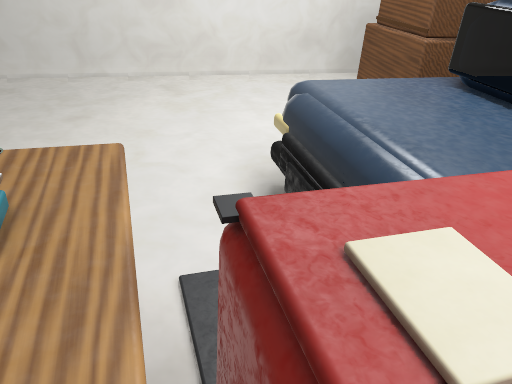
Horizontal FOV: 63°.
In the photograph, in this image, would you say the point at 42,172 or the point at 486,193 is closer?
the point at 486,193

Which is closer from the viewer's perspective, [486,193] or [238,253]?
[238,253]

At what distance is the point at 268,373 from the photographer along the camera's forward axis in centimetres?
72.7

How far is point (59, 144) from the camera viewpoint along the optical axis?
352.2 centimetres

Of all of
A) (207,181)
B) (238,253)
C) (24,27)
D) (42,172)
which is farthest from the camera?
(24,27)

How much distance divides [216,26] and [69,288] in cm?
517.1

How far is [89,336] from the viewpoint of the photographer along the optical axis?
810 mm

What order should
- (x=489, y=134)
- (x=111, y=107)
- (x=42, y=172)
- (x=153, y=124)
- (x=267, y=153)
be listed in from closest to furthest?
(x=42, y=172), (x=489, y=134), (x=267, y=153), (x=153, y=124), (x=111, y=107)

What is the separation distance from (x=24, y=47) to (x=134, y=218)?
3.60m

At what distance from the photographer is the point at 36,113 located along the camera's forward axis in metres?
4.12

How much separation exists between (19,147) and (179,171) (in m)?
1.37

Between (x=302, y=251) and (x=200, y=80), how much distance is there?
5.02 metres

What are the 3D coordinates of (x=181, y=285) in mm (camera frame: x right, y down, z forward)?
(-371, 465, 2094)

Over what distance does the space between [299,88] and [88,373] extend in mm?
2290

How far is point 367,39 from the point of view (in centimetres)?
505.5

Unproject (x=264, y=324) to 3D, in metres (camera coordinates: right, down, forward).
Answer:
(0.016, 0.244, 0.775)

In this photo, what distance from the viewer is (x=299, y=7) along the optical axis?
224.75 inches

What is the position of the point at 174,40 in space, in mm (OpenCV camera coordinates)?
(-1053, -1958, 5440)

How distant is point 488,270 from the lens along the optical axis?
0.78 m

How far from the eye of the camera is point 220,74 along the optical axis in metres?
5.83

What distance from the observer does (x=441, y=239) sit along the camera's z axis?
0.86 metres

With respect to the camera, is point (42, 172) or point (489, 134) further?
point (489, 134)

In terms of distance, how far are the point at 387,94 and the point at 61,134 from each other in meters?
2.76
